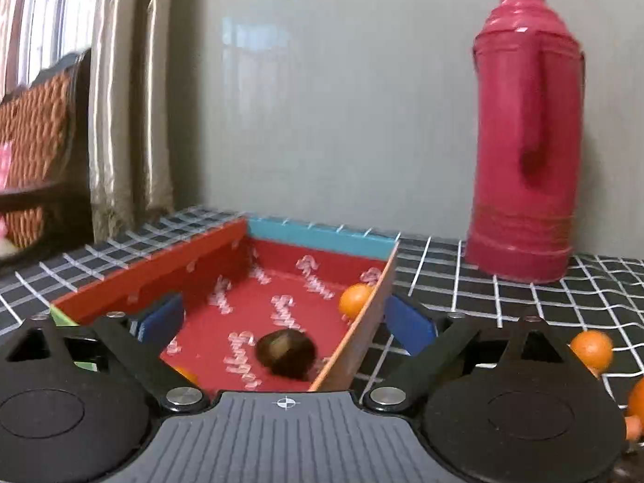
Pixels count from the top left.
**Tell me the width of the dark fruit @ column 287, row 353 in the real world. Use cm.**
4.1 centimetres

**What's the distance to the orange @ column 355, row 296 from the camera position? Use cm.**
26.7 centimetres

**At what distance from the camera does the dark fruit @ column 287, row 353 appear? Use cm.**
20.4 centimetres

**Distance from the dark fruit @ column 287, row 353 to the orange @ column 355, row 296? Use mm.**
86 millimetres

